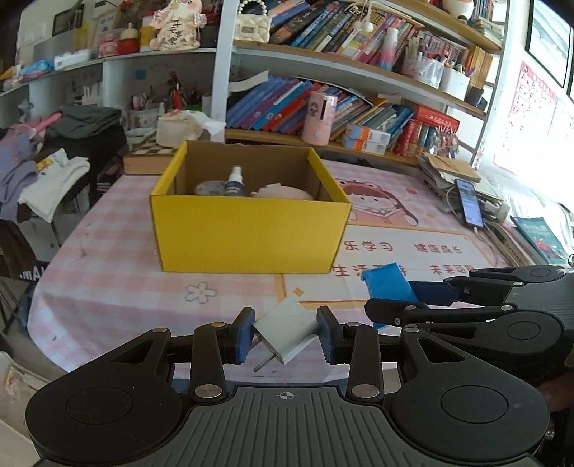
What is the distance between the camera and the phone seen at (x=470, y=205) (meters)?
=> 0.631
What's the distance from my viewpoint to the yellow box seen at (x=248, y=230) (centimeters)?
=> 31.7
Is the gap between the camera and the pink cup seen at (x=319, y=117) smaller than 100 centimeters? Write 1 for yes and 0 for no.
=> 1
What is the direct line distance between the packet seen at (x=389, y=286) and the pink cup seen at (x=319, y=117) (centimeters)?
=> 65.8
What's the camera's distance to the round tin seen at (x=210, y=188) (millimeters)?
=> 465
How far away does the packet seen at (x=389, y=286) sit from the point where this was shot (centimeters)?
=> 20.2
